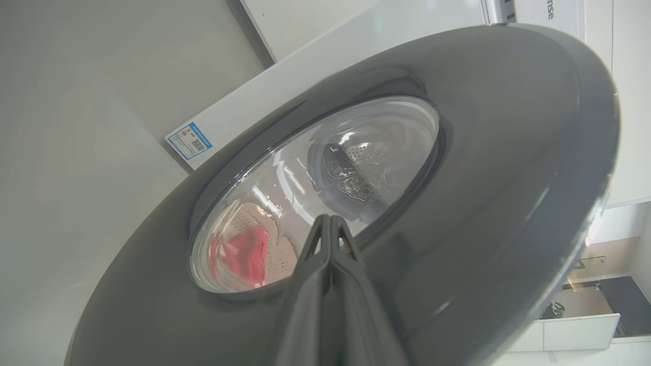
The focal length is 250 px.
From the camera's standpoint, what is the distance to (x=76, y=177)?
45.9cm

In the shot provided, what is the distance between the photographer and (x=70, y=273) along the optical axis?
1.318ft

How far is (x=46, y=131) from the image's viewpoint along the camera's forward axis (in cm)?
44.1

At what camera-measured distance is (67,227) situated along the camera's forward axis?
0.421 meters

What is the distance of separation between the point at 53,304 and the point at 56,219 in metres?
0.141

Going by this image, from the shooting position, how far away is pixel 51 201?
0.414 meters

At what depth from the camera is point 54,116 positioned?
45.8cm

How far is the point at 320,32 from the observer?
375mm

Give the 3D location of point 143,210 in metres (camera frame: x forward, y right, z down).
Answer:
(0.541, -0.402, 0.073)

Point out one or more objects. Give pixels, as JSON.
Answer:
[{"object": "glossy black-ringed round glass door", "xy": [483, 153]}]

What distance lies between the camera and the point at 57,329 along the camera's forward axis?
0.360 m

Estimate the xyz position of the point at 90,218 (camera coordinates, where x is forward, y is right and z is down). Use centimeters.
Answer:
(45.6, -44.6, 7.7)
